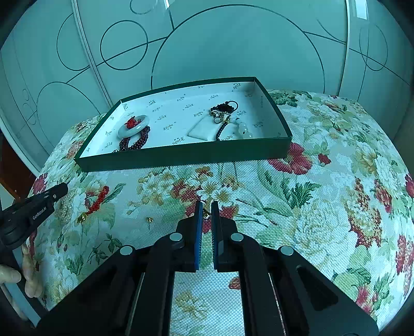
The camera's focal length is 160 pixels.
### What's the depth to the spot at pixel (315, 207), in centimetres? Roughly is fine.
roughly 14 centimetres

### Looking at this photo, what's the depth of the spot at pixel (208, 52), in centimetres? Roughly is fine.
roughly 31 centimetres

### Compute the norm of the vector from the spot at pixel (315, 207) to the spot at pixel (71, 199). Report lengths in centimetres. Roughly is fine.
roughly 35 centimetres

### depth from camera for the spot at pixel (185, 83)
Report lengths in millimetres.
roughly 312 millimetres

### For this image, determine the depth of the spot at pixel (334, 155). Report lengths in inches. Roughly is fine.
roughly 7 inches

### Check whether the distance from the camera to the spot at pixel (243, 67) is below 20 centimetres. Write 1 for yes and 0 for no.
0

